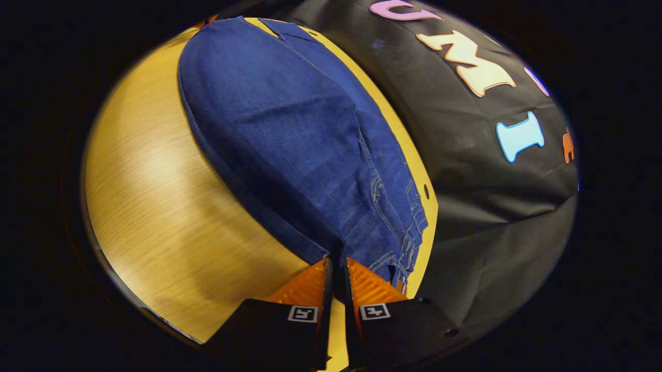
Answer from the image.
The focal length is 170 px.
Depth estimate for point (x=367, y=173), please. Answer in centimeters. 21.4 cm.
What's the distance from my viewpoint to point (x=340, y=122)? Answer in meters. 0.197 m.
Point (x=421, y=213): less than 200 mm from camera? Nope.
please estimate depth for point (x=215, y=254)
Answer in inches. 3.1 in.
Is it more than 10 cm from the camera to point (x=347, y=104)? Yep.
